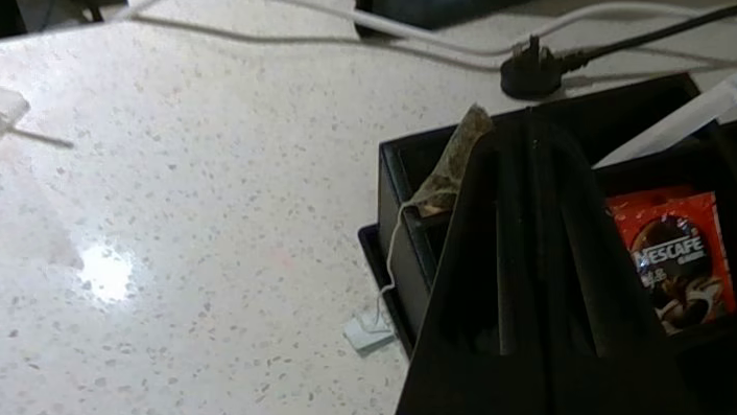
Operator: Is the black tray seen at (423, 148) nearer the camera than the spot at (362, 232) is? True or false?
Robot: true
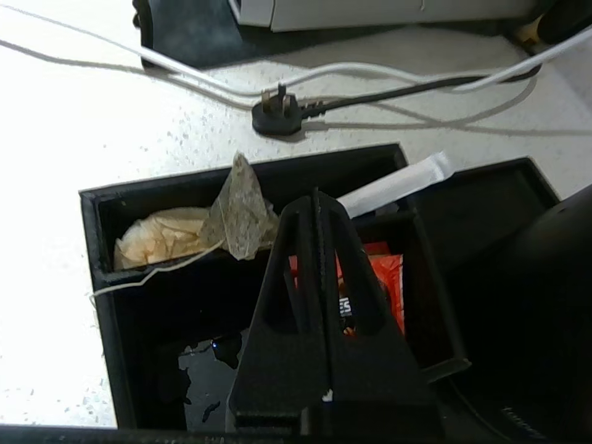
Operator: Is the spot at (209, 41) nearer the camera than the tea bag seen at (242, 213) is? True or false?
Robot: false
